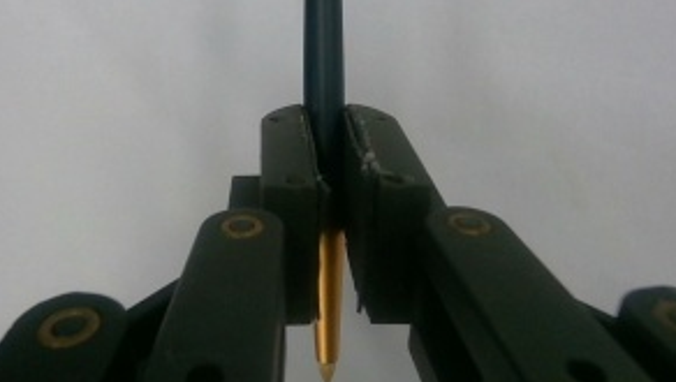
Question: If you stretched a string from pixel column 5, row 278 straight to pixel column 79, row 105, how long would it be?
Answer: ~2.9 in.

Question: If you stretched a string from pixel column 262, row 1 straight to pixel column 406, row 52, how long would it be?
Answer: ~1.8 in.

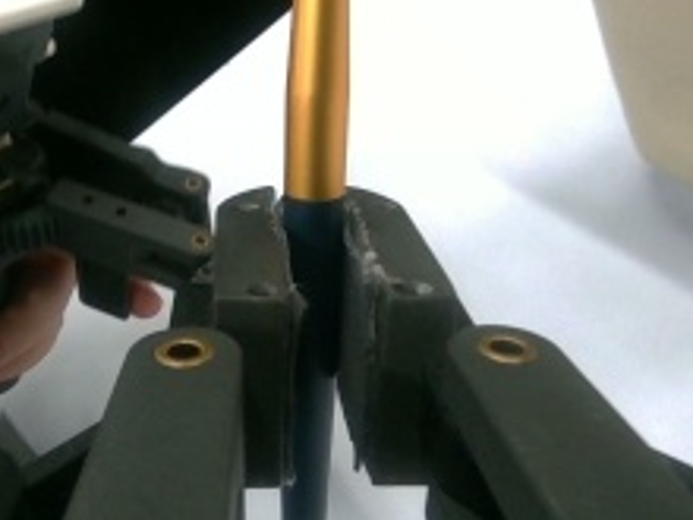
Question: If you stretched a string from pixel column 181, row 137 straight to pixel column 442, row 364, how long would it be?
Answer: ~14.8 in.

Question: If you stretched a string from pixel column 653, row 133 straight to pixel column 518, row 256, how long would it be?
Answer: ~2.3 in.

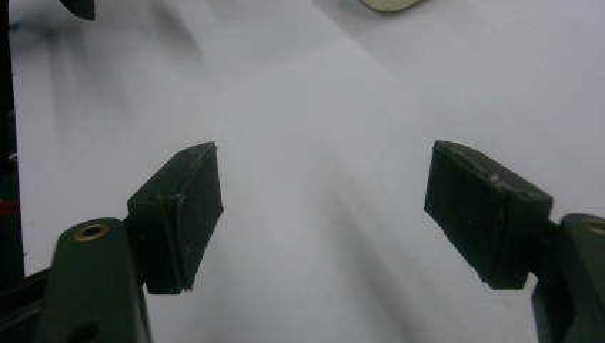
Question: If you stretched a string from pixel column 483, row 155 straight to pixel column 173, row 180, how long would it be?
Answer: ~3.3 in.

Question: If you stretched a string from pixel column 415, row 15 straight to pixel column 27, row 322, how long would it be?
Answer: ~11.0 in.

